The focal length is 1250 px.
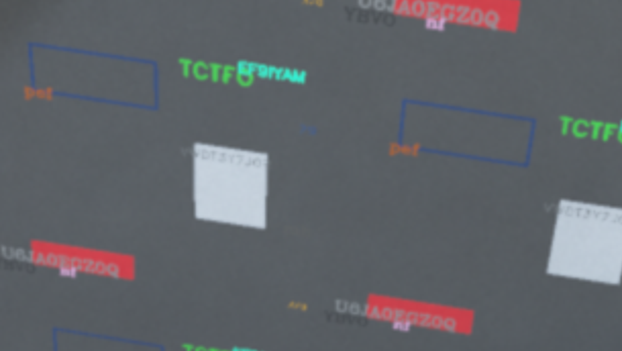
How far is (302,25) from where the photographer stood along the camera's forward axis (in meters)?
0.206

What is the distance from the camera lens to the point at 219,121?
0.221 metres

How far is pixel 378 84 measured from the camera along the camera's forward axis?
21.0cm

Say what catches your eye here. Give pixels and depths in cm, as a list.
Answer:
- book (264, 133): 22.0 cm

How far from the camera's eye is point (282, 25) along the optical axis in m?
0.207
